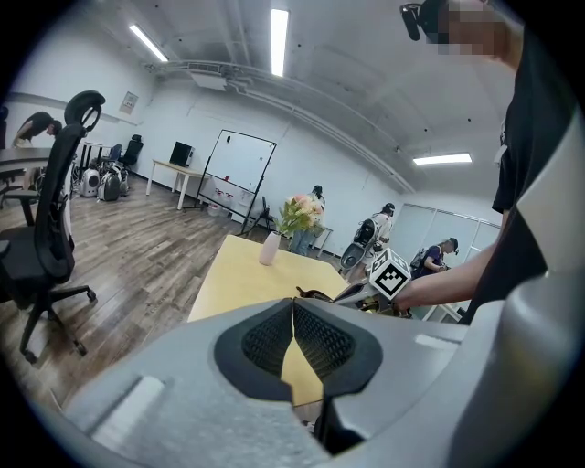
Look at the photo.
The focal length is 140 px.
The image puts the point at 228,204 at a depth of 3.07 m.
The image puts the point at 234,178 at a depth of 2.28 m.
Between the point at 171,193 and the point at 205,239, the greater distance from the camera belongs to the point at 171,193.
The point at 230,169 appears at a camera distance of 2.26 m.
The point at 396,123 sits 2.39 m from the camera.
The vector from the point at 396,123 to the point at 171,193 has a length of 5.98 m.
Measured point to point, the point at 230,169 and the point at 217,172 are 0.33 m apart.
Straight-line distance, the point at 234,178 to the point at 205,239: 1.19 m.
